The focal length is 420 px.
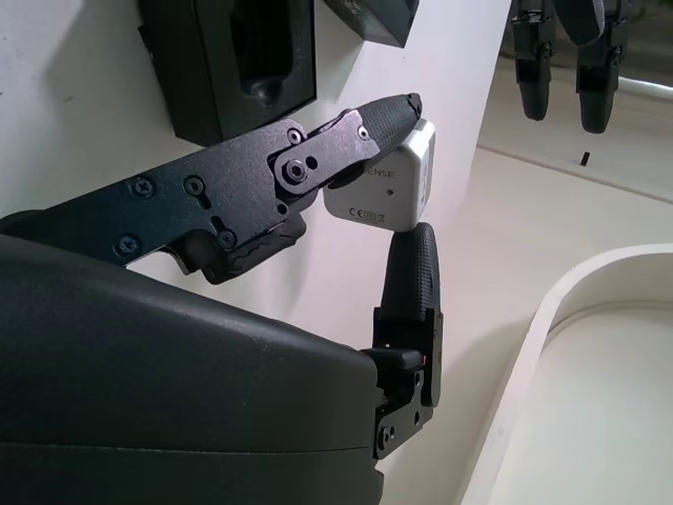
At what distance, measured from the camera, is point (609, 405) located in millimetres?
892

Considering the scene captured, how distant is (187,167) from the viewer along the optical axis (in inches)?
3.05

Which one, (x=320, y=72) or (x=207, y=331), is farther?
(x=320, y=72)

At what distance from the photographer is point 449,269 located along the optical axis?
1190 mm

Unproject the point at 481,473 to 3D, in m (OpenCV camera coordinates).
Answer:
(0.227, 0.369, 0.686)

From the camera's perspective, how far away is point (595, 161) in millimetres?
1441

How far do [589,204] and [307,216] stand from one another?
1235 mm

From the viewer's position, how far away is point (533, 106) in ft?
1.130

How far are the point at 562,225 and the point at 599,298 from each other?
0.322 m

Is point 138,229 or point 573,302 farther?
point 573,302

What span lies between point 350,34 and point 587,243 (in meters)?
1.145

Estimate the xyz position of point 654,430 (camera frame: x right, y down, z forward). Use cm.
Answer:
(64.4, 36.9, 85.2)

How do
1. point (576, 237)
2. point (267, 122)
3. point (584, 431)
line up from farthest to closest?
1. point (576, 237)
2. point (584, 431)
3. point (267, 122)

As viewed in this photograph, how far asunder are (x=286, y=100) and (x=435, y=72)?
1.108 ft

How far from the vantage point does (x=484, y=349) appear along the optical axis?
1035 millimetres

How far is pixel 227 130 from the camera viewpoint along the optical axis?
0.696ft

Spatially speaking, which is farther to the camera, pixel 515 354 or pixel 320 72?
pixel 515 354

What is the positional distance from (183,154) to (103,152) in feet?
0.158

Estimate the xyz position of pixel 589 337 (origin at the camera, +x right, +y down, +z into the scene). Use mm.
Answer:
(599, 205, 1005)

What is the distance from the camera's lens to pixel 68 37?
0.170 metres

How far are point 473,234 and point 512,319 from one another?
0.997ft

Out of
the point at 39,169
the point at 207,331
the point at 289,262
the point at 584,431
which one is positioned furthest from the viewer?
the point at 584,431

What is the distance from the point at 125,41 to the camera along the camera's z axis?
0.189m
